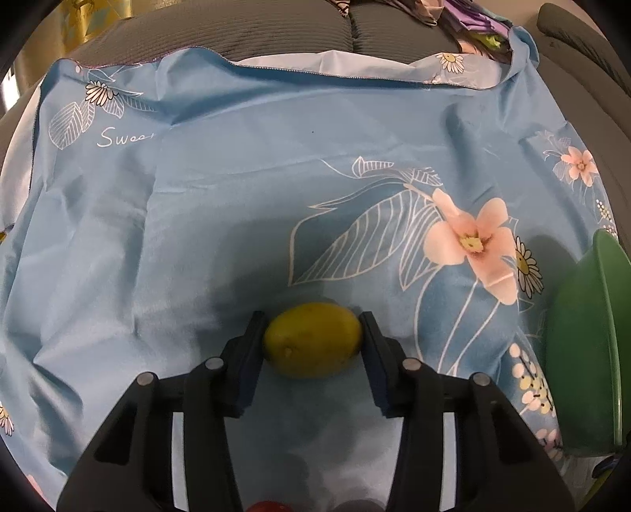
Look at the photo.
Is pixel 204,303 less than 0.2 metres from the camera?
Yep.

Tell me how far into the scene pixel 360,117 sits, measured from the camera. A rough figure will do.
Roughly 0.24 metres.

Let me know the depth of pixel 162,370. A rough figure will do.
Roughly 0.10 metres.

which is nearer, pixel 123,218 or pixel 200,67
Pixel 123,218.

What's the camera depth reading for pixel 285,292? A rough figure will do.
Roughly 0.12 metres.

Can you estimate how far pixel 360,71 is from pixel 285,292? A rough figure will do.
Roughly 0.35 metres.

